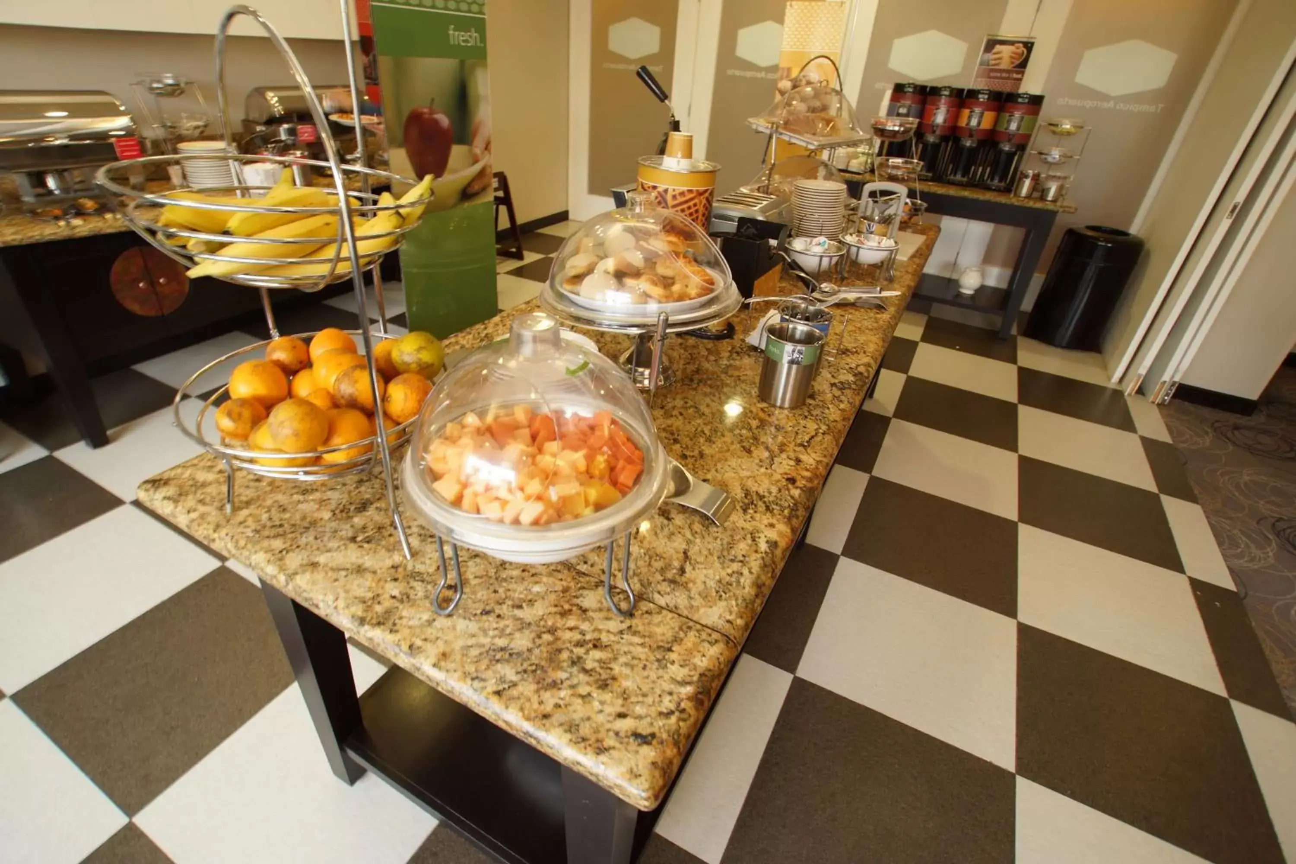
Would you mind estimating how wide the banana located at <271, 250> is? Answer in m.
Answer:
0.04 m
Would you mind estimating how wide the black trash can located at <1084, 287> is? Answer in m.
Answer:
0.38 m
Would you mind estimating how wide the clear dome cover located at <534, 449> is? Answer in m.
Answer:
0.31 m
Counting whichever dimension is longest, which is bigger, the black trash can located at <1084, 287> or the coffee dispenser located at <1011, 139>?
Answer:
The black trash can
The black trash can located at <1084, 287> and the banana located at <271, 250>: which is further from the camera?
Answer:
The black trash can
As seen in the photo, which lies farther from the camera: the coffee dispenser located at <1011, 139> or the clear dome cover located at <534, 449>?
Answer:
The coffee dispenser
